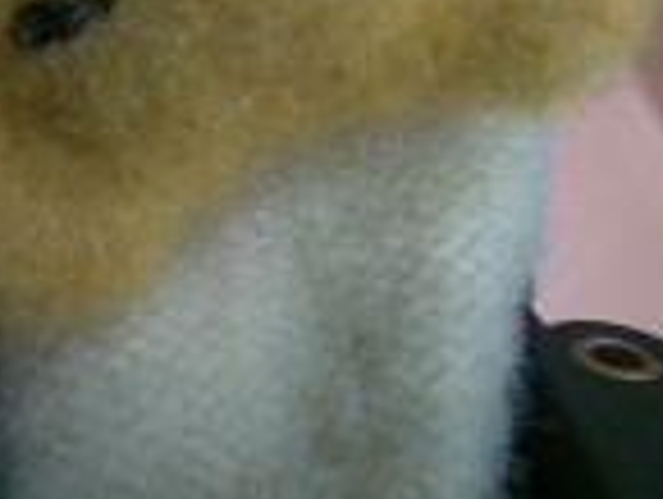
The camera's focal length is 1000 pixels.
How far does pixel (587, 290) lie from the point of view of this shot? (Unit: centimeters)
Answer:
16 cm or so.
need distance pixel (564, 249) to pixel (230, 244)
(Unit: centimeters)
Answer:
It's about 10 cm.
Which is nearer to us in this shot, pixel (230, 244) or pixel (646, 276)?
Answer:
Pixel (230, 244) is nearer.
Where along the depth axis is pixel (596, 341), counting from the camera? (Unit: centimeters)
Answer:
Roughly 9 cm.
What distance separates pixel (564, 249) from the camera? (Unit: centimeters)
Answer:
Roughly 16 cm from the viewpoint.
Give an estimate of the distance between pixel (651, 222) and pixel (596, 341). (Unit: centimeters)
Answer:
8 cm
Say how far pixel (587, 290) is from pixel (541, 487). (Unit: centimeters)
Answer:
Estimated: 9 cm.
